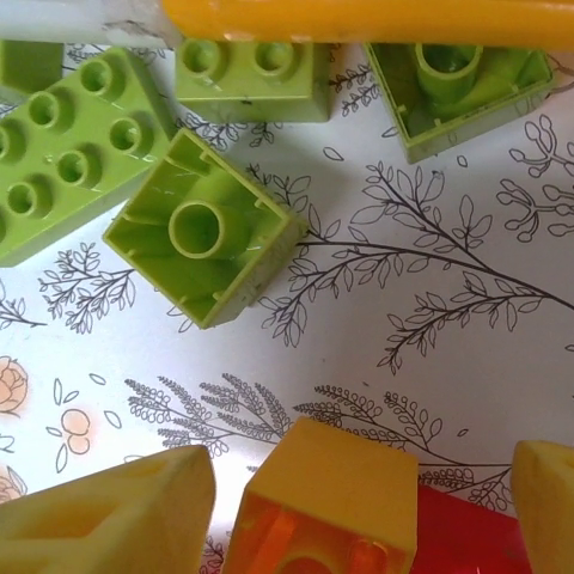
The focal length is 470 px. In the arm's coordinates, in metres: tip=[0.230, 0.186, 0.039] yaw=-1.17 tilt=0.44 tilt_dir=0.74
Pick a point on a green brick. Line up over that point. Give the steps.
Green brick: pixel (52, 166)
Going straight down, the gripper lands at: (363, 464)
Offset right in the picture ≈ -0.082 m
Offset up in the picture ≈ 0.067 m
Picture right, in the arm's axes = (cos(yaw), sin(yaw)) = (cos(-1.17), sin(-1.17)) = (0.390, -0.921)
Picture up, in the arm's axes = (-sin(yaw), cos(yaw)) = (0.921, 0.390)
Move = offset right × picture right + offset up × picture up = -0.082 × (0.390, -0.921) + 0.067 × (0.921, 0.390) = (0.030, 0.102) m
New position = tip + move = (0.230, 0.186) + (0.030, 0.102) = (0.260, 0.288) m
Length of the move = √(0.030² + 0.102²) = 0.106 m
Lined up already (within 0.02 m)? 0.106 ≥ 0.02, so no
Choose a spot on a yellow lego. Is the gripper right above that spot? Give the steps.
Yellow lego: pixel (328, 507)
Going straight down, the gripper lands at: (363, 464)
Offset right in the picture ≈ -0.004 m
Offset up in the picture ≈ -0.003 m
Picture right, in the arm's axes = (cos(yaw), sin(yaw)) = (cos(-1.17), sin(-1.17)) = (0.390, -0.921)
Picture up, in the arm's axes = (-sin(yaw), cos(yaw)) = (0.921, 0.390)
Move = offset right × picture right + offset up × picture up = -0.004 × (0.390, -0.921) + (-0.003) × (0.921, 0.390) = (-0.004, 0.003) m
New position = tip + move = (0.230, 0.186) + (-0.004, 0.003) = (0.226, 0.189) m
Length of the move = √((-0.004)² + 0.003²) = 0.005 m
Lined up (within 0.02 m)? 0.005 < 0.02, so yes
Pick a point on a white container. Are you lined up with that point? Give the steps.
White container: pixel (118, 23)
Going straight down, the gripper lands at: (363, 464)
Offset right in the picture ≈ -0.047 m
Offset up in the picture ≈ 0.088 m
Picture right, in the arm's axes = (cos(yaw), sin(yaw)) = (cos(-1.17), sin(-1.17)) = (0.390, -0.921)
Picture up, in the arm's axes = (-sin(yaw), cos(yaw)) = (0.921, 0.390)
Move = offset right × picture right + offset up × picture up = -0.047 × (0.390, -0.921) + 0.088 × (0.921, 0.390) = (0.063, 0.078) m
New position = tip + move = (0.230, 0.186) + (0.063, 0.078) = (0.293, 0.264) m
Length of the move = √(0.063² + 0.078²) = 0.100 m
Lined up (within 0.02 m)? 0.100 ≥ 0.02, so no
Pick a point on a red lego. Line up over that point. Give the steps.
Red lego: pixel (464, 538)
Going straight down, the gripper lands at: (363, 464)
Offset right in the picture ≈ 0.021 m
Offset up in the picture ≈ -0.025 m
Picture right, in the arm's axes = (cos(yaw), sin(yaw)) = (cos(-1.17), sin(-1.17)) = (0.390, -0.921)
Picture up, in the arm's axes = (-sin(yaw), cos(yaw)) = (0.921, 0.390)
Move = offset right × picture right + offset up × picture up = 0.021 × (0.390, -0.921) + (-0.025) × (0.921, 0.390) = (-0.015, -0.029) m
New position = tip + move = (0.230, 0.186) + (-0.015, -0.029) = (0.215, 0.157) m
Length of the move = √((-0.015)² + (-0.029)²) = 0.033 m
Lined up already (within 0.02 m)? 0.033 ≥ 0.02, so no
